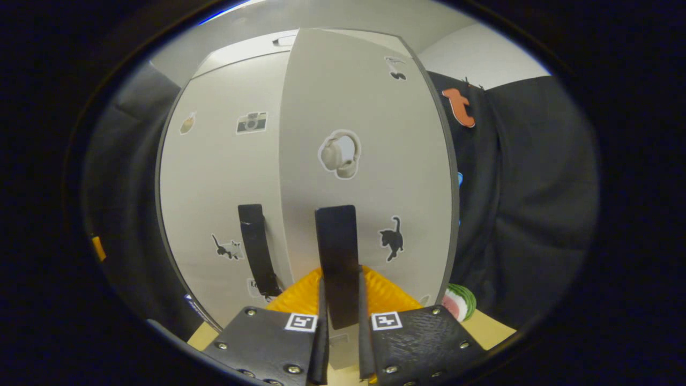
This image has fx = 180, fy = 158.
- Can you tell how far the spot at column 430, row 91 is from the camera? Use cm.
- 23.8 centimeters
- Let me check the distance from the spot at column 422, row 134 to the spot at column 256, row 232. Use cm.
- 27.6 centimeters
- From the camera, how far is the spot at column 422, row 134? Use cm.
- 22.7 centimeters
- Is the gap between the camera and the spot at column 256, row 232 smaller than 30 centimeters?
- yes
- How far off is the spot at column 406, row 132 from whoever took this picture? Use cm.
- 21.9 centimeters
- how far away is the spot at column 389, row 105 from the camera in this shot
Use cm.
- 21.0 centimeters
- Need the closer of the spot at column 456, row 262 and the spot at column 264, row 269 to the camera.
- the spot at column 264, row 269
